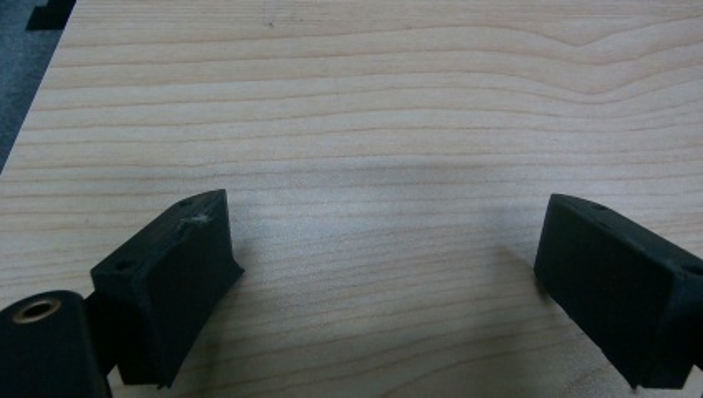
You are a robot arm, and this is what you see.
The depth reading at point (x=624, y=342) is 65mm.
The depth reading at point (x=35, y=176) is 116mm.
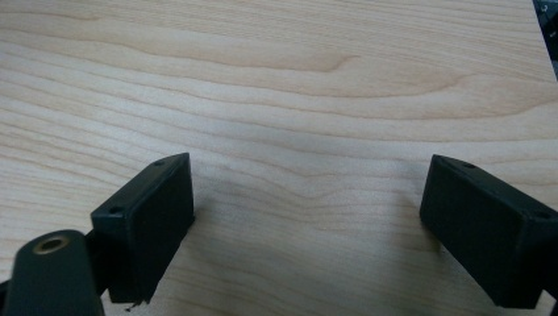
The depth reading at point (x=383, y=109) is 122mm.
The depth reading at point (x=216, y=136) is 117mm.
